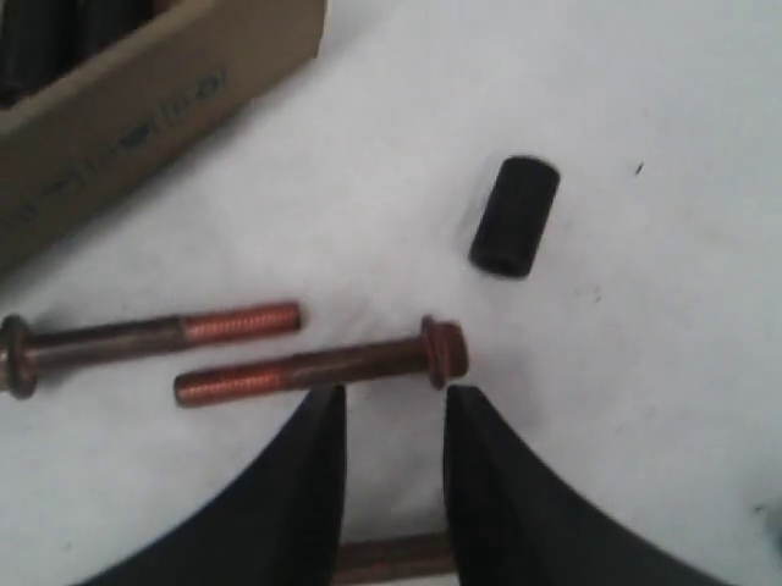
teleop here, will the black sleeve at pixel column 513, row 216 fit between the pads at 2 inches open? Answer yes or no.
yes

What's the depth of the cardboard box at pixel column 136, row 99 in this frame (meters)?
0.134 meters

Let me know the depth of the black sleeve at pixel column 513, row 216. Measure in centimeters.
16.7 centimeters

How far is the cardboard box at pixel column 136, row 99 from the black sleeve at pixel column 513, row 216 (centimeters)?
9.9 centimeters

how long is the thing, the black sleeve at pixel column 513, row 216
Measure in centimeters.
3.5 centimeters

